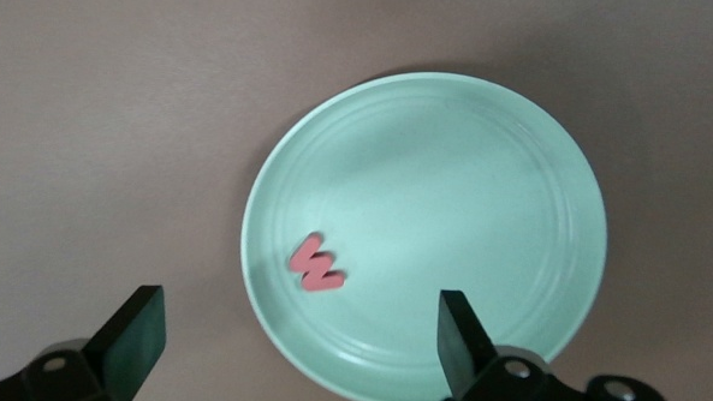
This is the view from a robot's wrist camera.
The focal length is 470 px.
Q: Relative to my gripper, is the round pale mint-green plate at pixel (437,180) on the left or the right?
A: Right
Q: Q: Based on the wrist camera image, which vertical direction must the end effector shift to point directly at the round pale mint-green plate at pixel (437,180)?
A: Up
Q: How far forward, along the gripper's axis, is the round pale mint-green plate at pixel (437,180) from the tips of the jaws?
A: 10.9 centimetres
